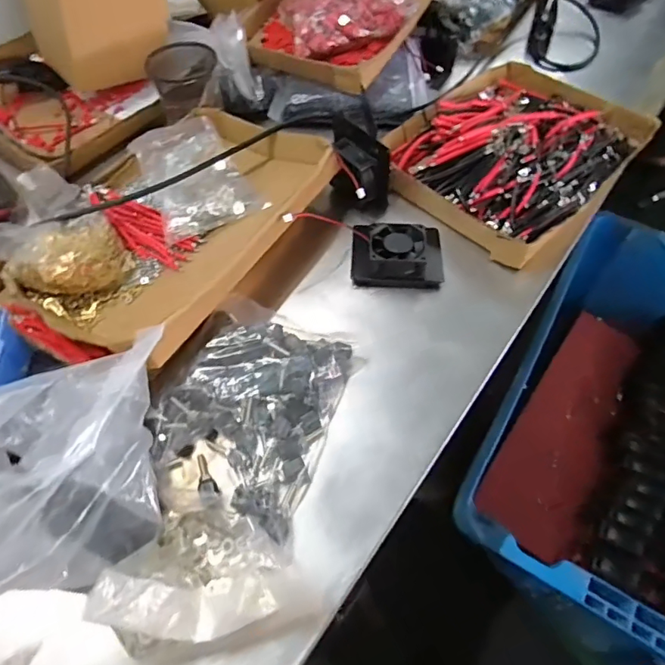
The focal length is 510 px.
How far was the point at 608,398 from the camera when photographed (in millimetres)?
812

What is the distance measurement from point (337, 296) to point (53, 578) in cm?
33.1

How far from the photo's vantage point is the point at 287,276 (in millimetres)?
626

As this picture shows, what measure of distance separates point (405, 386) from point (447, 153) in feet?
0.966

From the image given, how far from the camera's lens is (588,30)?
83.4 centimetres

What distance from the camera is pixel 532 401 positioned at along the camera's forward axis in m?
0.870

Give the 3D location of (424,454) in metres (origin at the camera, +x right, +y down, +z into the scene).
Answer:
(0.079, 0.104, 0.445)

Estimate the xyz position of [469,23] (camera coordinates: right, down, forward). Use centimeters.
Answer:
(23.1, -52.2, 82.0)

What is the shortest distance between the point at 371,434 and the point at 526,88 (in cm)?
56.6

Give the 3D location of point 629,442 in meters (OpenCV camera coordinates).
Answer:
(0.438, 0.161, 0.758)

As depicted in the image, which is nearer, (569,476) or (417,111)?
(417,111)

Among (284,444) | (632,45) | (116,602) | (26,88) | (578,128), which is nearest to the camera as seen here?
(116,602)

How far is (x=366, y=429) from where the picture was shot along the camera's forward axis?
0.478 meters

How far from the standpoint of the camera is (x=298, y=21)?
68.8 centimetres

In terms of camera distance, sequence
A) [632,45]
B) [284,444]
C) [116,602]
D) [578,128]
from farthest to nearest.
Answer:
1. [632,45]
2. [578,128]
3. [284,444]
4. [116,602]

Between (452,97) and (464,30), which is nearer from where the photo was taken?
(452,97)

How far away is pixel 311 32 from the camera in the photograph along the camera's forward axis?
2.246 ft

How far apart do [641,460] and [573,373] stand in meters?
0.171

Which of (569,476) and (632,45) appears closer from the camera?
(569,476)

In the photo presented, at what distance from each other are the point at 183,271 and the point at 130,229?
9.1 centimetres

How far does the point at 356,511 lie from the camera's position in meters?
0.420

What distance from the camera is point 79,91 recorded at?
2.221ft

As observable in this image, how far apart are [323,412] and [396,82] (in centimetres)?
50.3
